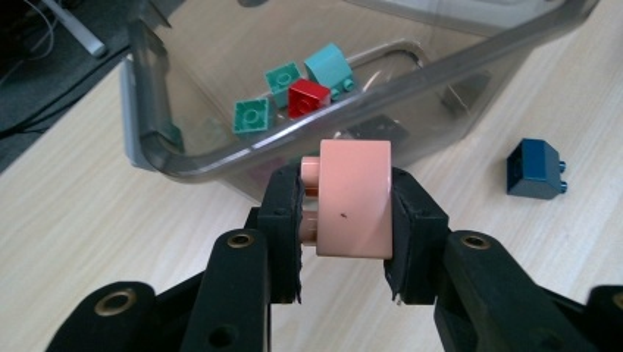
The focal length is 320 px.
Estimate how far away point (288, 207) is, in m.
0.079
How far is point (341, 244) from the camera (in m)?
0.091
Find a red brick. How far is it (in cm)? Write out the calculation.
Location: (307, 96)
Edges: (288, 98), (329, 98)
Span in pixels = 329 − 288 = 41 px
True span ≈ 3.7 cm
Depth = focal length × true span ÷ span in pixels = 320 × 3.7 ÷ 41 = 28.9 cm
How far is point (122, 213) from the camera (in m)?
0.302
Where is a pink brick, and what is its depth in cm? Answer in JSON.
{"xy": [354, 197], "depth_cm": 9.4}
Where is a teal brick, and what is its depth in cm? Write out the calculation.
Location: (331, 66)
Edges: (314, 79), (347, 63)
Span in pixels = √((347 − 314)² + (79 − 63)²) = 37 px
True span ≈ 3.4 cm
Depth = focal length × true span ÷ span in pixels = 320 × 3.4 ÷ 37 = 29.4 cm
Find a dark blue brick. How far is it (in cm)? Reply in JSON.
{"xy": [535, 170], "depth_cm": 21.2}
